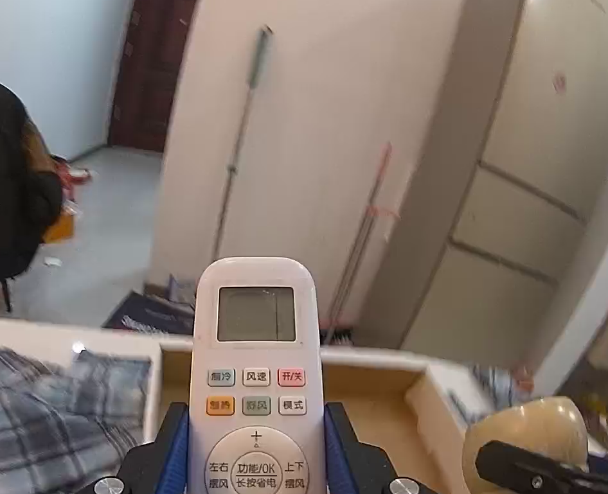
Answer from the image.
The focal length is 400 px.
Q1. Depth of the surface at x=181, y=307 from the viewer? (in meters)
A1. 1.586 m

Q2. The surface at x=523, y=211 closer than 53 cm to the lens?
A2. No

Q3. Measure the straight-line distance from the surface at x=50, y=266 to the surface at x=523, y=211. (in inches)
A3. 77.2 in

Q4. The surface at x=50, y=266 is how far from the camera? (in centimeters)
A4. 160.9 cm

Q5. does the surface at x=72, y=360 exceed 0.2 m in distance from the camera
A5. Yes

